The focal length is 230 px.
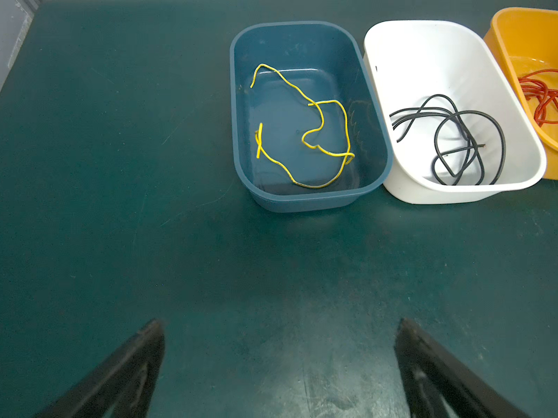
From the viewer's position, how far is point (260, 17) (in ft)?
1.37

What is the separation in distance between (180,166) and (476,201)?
0.38m

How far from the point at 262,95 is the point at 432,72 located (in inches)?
10.67

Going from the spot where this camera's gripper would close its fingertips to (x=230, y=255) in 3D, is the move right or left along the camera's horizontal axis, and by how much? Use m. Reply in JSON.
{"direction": "left", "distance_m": 0.054}

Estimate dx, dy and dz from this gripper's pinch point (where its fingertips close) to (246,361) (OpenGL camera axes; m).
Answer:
(-0.030, -0.091, -0.137)

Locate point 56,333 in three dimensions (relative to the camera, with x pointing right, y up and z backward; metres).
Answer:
(-0.222, -0.116, -0.236)

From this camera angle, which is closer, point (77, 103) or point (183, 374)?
point (183, 374)

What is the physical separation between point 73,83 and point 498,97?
0.59 m

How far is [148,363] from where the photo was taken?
0.09 metres

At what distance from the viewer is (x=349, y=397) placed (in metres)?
0.23

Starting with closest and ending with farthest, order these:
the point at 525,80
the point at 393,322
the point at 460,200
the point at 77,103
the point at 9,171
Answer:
the point at 393,322
the point at 460,200
the point at 9,171
the point at 77,103
the point at 525,80

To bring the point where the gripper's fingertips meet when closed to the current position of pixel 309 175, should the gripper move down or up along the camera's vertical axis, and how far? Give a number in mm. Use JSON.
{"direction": "up", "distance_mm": 89}

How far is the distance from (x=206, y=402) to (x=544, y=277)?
38.1cm

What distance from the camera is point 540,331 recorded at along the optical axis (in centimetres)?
24.8

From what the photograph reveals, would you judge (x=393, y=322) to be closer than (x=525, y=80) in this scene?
Yes

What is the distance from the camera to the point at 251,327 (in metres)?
0.24

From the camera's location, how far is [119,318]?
243mm

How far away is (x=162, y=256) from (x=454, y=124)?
1.402 ft

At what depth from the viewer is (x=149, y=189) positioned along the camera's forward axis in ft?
0.96

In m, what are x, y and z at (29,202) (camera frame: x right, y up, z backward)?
(-0.303, 0.007, -0.283)

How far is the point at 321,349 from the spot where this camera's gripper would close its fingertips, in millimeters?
170

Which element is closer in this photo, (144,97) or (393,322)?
(393,322)

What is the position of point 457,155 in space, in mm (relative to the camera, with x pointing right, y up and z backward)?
(244, 69, -320)

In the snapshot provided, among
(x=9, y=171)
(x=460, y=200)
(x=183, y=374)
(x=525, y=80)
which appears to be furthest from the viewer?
(x=525, y=80)

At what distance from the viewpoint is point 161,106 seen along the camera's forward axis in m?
0.34

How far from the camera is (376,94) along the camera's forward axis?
0.902ft

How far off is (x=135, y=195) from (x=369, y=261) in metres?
0.29
